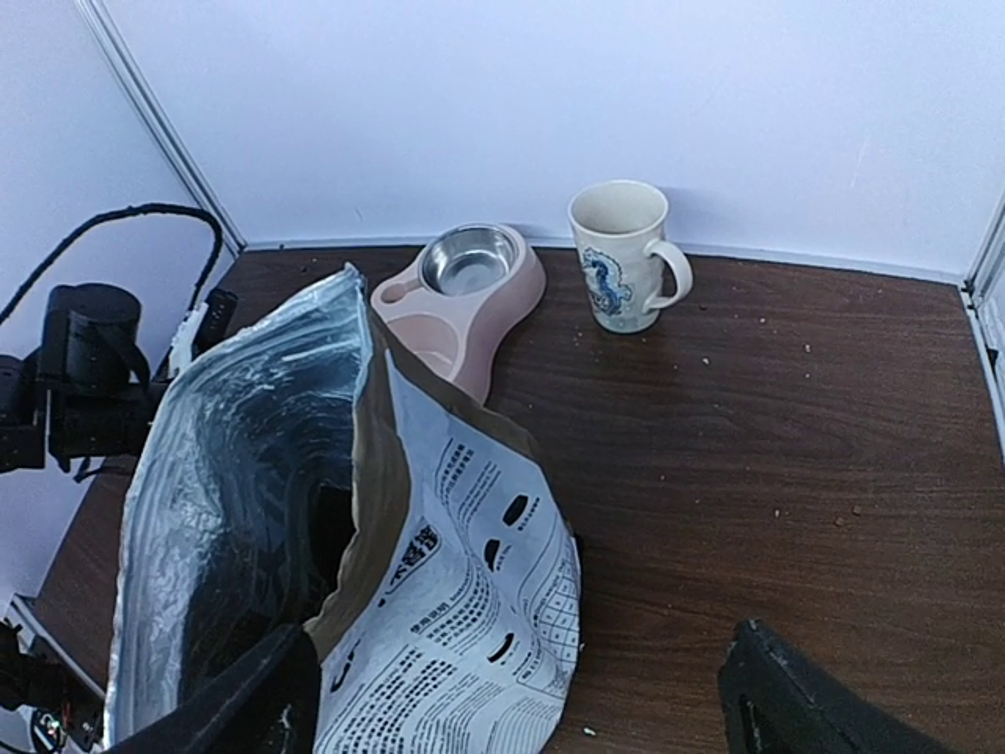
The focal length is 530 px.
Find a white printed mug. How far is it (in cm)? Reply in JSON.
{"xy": [616, 215], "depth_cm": 50.7}
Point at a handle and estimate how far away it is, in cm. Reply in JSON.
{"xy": [665, 250], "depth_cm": 44.2}
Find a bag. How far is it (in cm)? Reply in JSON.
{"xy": [322, 486], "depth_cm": 30.6}
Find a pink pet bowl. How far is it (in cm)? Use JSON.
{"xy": [448, 329], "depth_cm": 55.0}
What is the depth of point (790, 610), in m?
0.35
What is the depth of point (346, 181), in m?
0.71
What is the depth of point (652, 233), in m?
0.45
